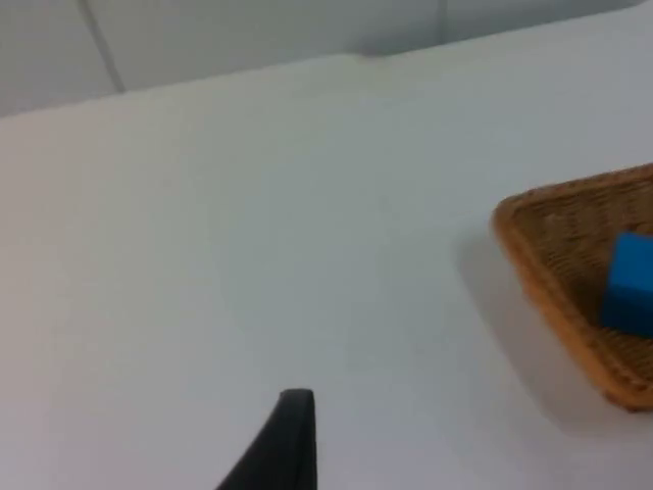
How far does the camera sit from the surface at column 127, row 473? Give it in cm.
41.6

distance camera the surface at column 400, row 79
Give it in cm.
71.8

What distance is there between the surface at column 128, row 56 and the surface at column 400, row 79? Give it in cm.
30.9

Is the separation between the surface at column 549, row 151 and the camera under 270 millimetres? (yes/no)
No

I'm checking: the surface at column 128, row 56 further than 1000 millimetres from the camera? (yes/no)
No

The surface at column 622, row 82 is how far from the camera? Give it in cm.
68.1

